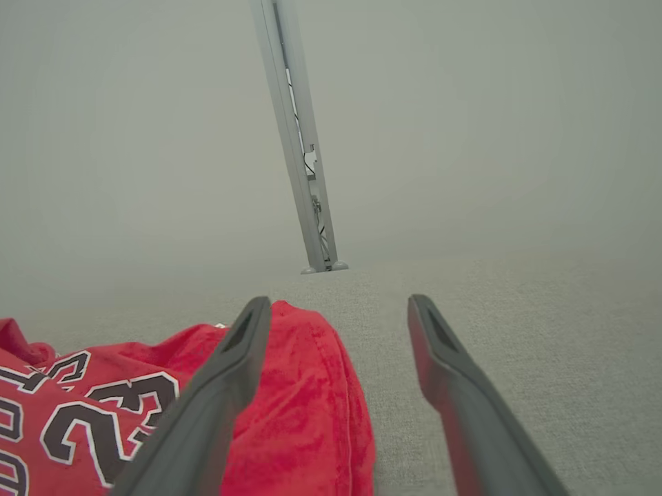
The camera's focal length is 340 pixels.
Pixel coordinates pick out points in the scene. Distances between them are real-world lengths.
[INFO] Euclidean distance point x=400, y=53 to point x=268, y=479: 65.0 centimetres
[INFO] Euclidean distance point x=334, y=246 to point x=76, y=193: 55.0 centimetres
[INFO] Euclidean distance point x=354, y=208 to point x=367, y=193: 4.2 centimetres
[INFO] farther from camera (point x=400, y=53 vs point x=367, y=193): point x=367, y=193
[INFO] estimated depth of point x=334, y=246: 75.4 centimetres
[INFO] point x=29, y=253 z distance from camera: 76.5 centimetres
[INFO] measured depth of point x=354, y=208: 71.7 centimetres
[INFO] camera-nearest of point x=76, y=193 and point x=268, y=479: point x=268, y=479
